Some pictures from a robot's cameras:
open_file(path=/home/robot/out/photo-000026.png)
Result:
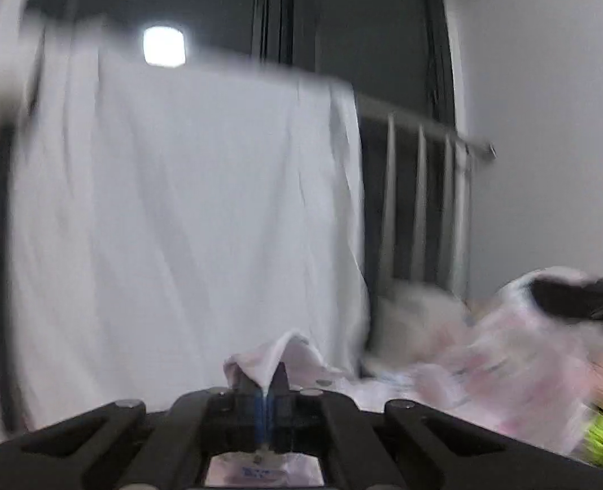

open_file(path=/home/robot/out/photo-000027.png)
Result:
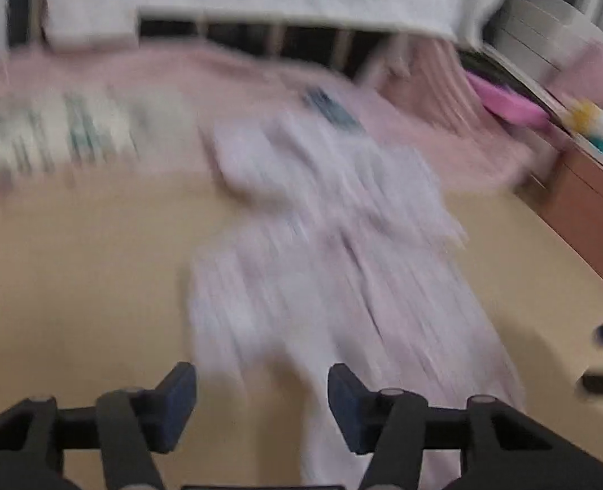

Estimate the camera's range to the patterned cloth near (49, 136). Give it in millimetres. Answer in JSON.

{"answer_mm": 306}

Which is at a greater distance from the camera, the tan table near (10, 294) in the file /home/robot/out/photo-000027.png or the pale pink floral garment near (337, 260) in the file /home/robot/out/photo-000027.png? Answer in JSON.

{"answer": "pale pink floral garment"}

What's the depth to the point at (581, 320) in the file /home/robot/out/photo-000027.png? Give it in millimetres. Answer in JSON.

{"answer_mm": 348}

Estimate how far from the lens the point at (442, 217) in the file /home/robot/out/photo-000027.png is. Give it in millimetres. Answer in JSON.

{"answer_mm": 417}

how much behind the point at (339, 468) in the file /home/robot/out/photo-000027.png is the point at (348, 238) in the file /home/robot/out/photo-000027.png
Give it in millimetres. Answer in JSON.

{"answer_mm": 164}

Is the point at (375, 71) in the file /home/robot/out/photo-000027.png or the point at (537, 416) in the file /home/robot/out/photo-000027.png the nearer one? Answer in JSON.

{"answer": "point at (537, 416) in the file /home/robot/out/photo-000027.png"}

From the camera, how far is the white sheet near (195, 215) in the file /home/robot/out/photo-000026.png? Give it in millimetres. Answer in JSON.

{"answer_mm": 827}

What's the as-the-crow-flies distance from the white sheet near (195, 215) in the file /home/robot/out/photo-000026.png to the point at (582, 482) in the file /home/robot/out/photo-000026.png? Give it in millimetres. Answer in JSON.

{"answer_mm": 824}

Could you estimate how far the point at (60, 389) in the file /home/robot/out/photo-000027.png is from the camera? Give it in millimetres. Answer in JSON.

{"answer_mm": 170}

